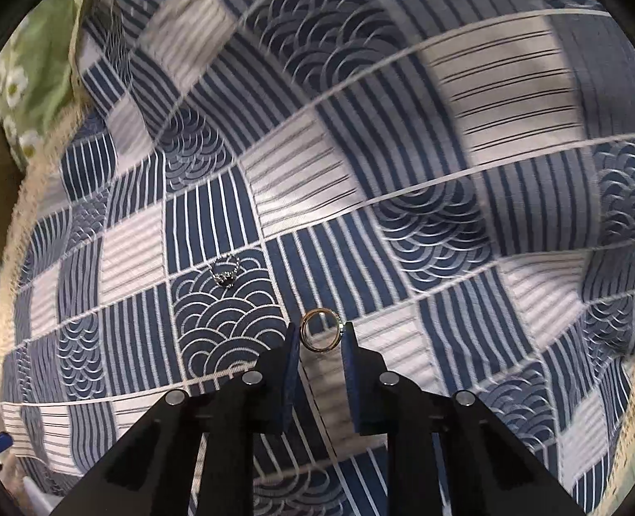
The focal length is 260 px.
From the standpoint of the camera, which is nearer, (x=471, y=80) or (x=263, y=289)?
(x=471, y=80)

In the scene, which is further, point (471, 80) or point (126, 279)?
point (126, 279)

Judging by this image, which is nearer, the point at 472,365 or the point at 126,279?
the point at 472,365

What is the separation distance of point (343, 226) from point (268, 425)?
0.429 ft

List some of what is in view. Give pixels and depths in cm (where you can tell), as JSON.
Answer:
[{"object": "gold ring", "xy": [320, 335]}, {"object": "silver ring", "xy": [226, 271]}, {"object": "blue patterned cloth", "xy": [423, 245], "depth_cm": 15.9}]

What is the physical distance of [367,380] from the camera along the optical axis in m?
0.077

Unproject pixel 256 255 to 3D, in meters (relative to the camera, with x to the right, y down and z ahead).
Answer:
(-0.040, -0.002, 0.164)

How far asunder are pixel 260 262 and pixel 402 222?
9.7 centimetres

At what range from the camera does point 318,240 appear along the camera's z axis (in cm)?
16.6

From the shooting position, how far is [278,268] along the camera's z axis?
0.525 feet

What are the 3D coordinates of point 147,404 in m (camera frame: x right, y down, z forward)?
(-0.116, 0.099, 0.124)

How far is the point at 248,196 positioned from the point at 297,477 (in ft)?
0.636

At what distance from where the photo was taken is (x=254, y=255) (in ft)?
0.539

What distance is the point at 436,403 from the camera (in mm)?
63

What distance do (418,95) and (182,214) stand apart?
0.596 feet

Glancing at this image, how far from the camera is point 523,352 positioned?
0.123 meters

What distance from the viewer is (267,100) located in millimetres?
142

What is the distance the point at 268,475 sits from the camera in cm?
10.8
